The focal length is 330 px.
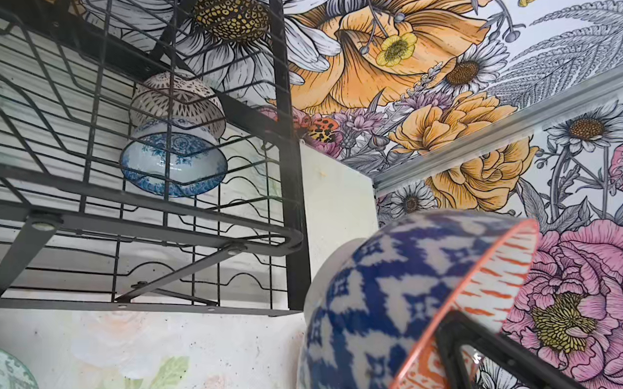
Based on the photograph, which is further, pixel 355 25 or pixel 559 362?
pixel 559 362

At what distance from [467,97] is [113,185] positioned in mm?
618

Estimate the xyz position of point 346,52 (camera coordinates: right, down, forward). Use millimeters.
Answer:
(52, -204, 540)

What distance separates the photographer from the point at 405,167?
868mm

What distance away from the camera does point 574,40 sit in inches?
22.17

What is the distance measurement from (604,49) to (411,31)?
34.6 centimetres

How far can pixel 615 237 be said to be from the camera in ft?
1.89

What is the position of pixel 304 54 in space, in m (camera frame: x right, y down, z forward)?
(-0.013, -0.200, 0.535)

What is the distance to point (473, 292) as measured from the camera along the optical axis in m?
0.16

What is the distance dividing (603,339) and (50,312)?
2.570 ft

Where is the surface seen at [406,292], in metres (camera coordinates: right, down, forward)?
(0.026, 0.026, 0.092)

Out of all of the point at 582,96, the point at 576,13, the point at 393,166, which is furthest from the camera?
the point at 393,166

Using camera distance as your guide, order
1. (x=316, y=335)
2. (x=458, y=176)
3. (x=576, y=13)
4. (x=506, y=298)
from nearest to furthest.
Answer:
(x=316, y=335), (x=506, y=298), (x=576, y=13), (x=458, y=176)

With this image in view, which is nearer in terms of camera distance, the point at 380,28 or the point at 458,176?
the point at 380,28

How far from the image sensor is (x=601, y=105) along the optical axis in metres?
0.64

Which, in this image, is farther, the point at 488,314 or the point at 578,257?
the point at 578,257

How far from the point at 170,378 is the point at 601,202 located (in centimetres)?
73.6

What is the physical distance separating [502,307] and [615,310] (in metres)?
0.58

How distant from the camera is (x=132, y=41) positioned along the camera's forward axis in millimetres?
483

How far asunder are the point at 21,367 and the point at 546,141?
33.68 inches

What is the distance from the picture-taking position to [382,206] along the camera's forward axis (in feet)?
3.07

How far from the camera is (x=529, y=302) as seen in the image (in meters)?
0.64

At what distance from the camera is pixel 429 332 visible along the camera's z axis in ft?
0.27
